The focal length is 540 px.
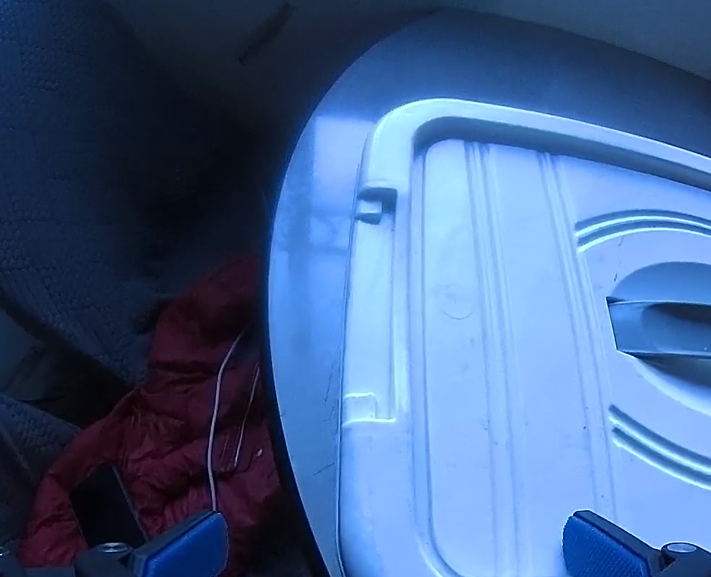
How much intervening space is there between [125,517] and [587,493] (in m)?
0.540

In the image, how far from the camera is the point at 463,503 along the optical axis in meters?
0.159

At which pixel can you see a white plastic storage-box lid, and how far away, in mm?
(518, 350), 196 mm

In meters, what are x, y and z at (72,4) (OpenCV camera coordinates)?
(-0.371, -0.389, 0.564)

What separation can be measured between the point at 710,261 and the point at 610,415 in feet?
0.387

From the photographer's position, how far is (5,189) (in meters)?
0.507

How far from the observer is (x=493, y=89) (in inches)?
23.39

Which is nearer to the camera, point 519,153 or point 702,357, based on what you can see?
point 702,357

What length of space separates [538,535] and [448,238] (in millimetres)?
127

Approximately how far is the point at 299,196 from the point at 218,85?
487 mm

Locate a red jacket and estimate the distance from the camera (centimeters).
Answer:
(174, 408), 59.7 centimeters

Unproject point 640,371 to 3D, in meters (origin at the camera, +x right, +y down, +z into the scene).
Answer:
(0.116, 0.031, 0.197)

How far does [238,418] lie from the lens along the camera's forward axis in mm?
600

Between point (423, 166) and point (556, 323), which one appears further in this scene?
point (423, 166)

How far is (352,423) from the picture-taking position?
0.165 metres

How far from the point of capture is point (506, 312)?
20.7cm

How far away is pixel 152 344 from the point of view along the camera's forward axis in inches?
25.97

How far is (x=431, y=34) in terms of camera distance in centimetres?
66.1

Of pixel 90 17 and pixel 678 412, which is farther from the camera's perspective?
pixel 90 17
